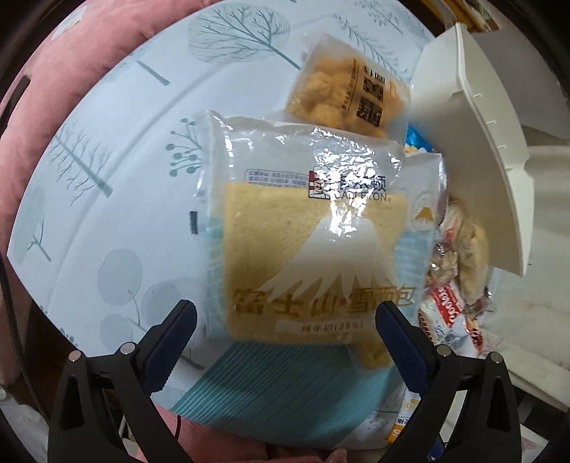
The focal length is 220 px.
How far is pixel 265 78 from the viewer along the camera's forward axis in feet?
0.41

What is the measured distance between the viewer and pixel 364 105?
11.0 cm

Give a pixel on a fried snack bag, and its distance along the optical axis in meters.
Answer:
(346,96), 0.107 meters

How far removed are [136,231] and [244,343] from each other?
0.333 feet

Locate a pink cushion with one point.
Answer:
[71,71]

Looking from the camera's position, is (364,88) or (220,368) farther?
(220,368)

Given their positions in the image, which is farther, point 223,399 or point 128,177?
point 223,399

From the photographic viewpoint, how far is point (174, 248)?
119 millimetres

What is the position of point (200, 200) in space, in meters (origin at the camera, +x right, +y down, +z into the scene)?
(-0.049, -0.023, 0.121)

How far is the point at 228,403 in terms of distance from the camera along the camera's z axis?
13.8 centimetres

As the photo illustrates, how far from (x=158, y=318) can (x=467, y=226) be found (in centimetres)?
29.3

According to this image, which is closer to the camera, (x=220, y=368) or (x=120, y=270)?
(x=120, y=270)

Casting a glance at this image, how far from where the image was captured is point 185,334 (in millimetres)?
85

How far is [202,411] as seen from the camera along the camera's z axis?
0.435 feet

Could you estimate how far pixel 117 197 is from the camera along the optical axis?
0.341ft

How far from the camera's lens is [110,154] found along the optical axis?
0.323 ft

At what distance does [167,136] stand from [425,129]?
20.6 cm

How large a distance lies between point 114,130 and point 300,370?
22.2 centimetres

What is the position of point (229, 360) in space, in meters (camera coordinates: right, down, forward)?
(-0.038, 0.085, 0.135)
